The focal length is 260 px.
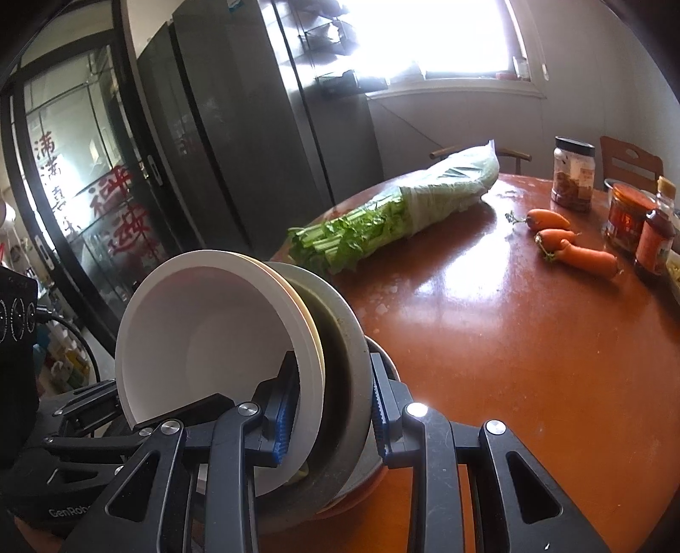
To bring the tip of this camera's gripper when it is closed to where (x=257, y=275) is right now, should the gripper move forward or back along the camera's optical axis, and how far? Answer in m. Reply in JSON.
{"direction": "back", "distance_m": 0.030}

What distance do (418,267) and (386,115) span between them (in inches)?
45.99

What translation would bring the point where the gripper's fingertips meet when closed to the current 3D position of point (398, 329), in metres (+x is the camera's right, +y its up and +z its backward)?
(0.060, 0.000, -0.119)

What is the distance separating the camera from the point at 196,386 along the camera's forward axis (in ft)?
0.41

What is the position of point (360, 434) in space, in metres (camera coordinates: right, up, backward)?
(0.009, -0.052, -0.086)

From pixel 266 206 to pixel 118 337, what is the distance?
97.0 centimetres

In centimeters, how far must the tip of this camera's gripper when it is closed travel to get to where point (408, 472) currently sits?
10.1

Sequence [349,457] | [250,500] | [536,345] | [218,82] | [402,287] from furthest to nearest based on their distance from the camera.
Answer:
[218,82], [402,287], [536,345], [349,457], [250,500]

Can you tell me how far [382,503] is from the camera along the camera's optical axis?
13.0 cm

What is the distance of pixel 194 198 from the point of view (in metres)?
1.20

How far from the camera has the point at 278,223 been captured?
102.1 cm

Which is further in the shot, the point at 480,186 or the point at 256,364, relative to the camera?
the point at 480,186

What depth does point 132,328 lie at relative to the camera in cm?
10.2

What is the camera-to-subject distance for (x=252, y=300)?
12.2 cm

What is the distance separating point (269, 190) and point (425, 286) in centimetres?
82.0

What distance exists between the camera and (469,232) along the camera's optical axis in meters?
0.35

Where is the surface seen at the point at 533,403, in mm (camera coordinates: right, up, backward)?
(155, -88, -148)

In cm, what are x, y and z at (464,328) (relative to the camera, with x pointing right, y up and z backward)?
(12.2, -3.5, -22.6)

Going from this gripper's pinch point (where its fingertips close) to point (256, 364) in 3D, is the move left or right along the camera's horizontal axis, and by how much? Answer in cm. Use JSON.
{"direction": "left", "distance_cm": 4.3}

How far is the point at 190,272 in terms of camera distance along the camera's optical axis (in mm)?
106

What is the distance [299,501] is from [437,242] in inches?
13.67

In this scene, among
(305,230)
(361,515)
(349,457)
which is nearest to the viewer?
(349,457)

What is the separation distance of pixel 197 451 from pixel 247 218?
1.14m

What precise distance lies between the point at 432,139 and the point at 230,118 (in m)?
0.93

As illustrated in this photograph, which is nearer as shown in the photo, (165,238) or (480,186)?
(480,186)

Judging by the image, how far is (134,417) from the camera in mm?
90
